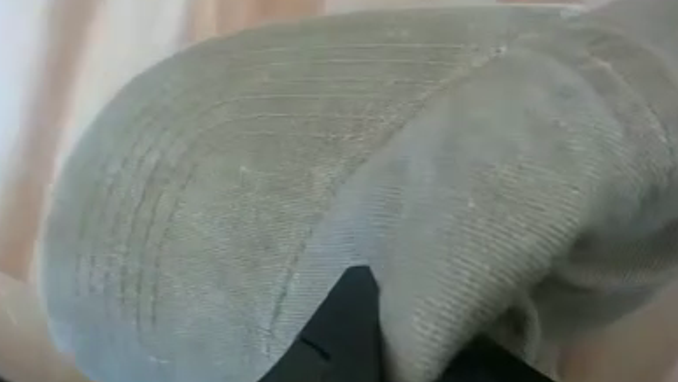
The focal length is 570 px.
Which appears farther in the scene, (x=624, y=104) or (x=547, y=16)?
(x=547, y=16)

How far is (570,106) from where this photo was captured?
0.358 ft

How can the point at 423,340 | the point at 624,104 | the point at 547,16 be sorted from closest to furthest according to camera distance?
the point at 423,340 < the point at 624,104 < the point at 547,16

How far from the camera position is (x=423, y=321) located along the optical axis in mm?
82

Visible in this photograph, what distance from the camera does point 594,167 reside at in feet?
0.324

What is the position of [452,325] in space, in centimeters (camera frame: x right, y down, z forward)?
(1.6, 1.8, 7.8)

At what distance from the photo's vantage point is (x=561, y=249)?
9.1 cm

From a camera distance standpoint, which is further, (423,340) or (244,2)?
(244,2)

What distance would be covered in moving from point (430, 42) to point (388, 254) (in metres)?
0.084

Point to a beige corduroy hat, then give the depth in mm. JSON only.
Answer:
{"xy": [346, 139], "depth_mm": 159}

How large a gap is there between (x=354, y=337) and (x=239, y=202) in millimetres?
92

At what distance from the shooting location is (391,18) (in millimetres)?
168

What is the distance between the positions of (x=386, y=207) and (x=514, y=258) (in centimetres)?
3.2

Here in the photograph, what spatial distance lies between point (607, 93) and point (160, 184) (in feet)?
0.400

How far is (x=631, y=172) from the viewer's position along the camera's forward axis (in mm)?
100

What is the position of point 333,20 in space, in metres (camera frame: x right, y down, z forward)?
(-0.002, -0.052, 0.172)

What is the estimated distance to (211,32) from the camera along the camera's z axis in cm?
18.0

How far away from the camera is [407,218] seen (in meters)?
0.105
